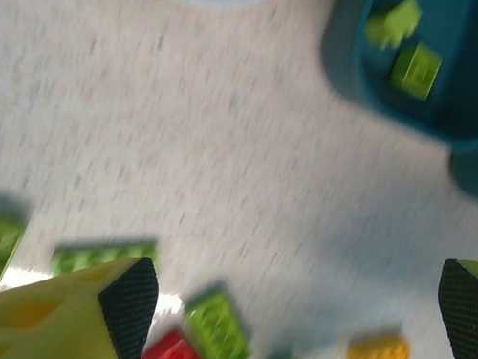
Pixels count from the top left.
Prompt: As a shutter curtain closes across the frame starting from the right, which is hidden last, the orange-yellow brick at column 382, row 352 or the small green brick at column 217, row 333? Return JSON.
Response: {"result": "the small green brick"}

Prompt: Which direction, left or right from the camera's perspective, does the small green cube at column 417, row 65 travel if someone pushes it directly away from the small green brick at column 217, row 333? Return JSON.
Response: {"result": "right"}

